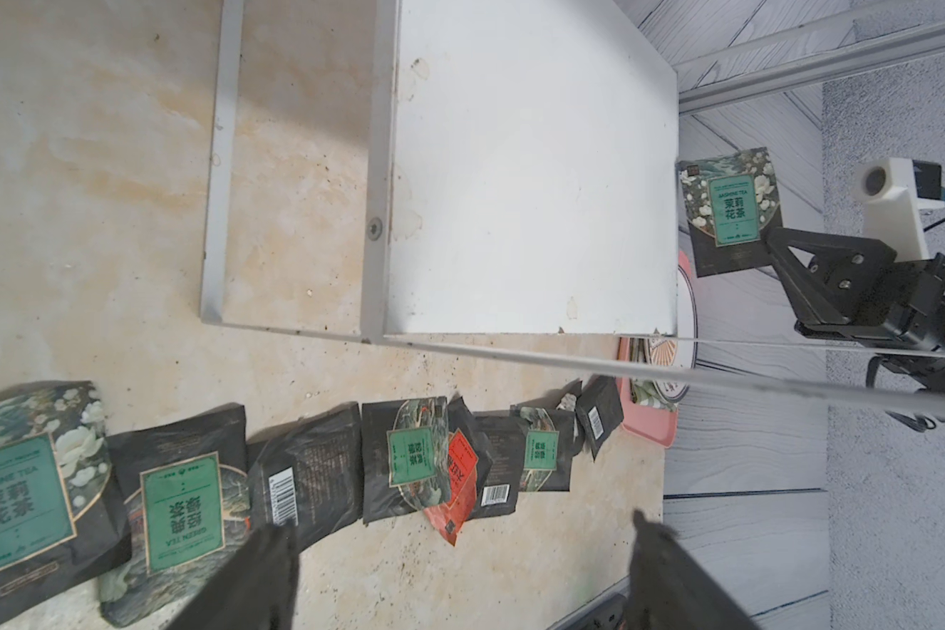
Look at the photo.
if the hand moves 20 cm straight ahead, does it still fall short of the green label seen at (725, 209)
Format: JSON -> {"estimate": true}
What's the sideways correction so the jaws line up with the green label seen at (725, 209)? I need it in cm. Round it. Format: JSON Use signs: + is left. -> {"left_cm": -22}
